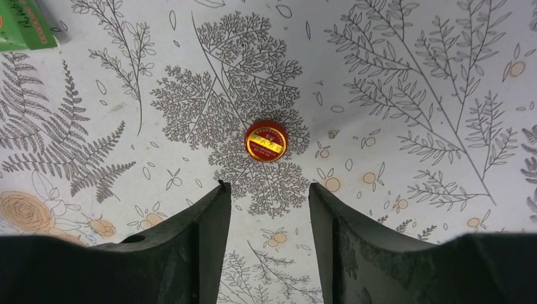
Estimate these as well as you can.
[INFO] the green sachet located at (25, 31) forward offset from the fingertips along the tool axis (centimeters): 4.6
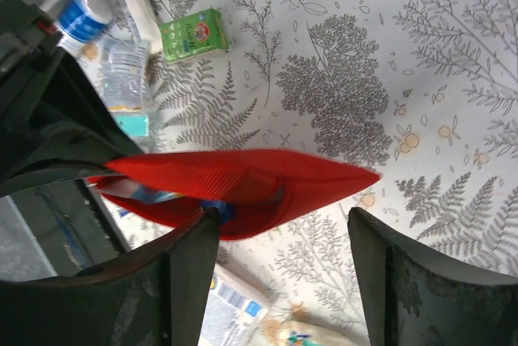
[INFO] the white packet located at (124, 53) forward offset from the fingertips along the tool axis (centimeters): 20.2
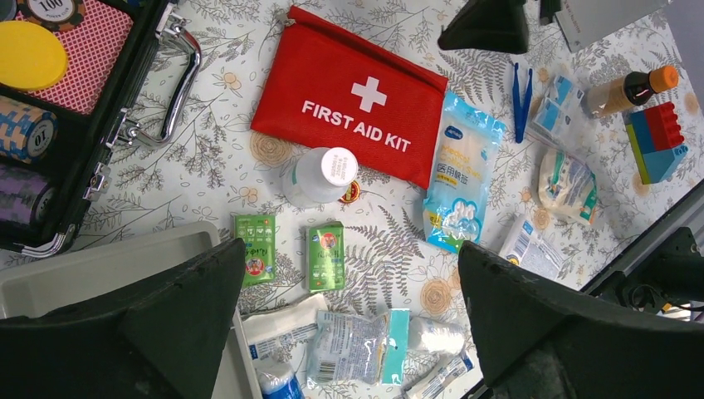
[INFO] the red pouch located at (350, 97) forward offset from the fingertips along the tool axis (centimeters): 22.2
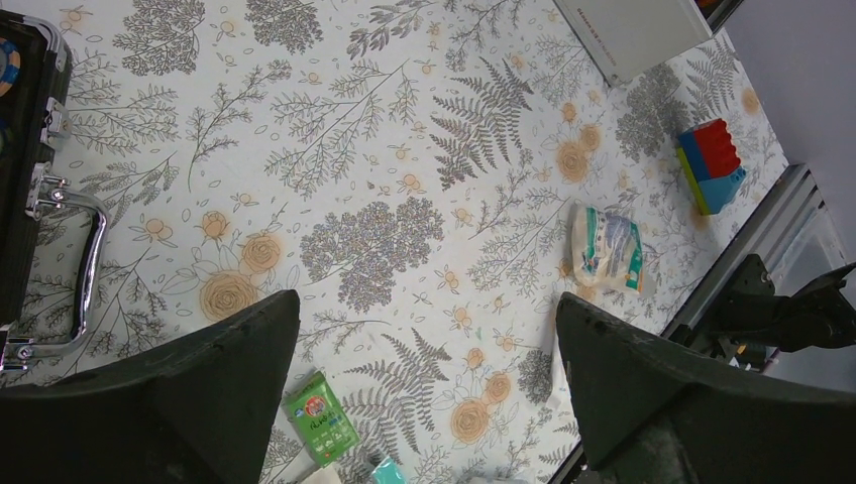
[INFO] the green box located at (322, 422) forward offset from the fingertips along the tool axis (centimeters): 2.7
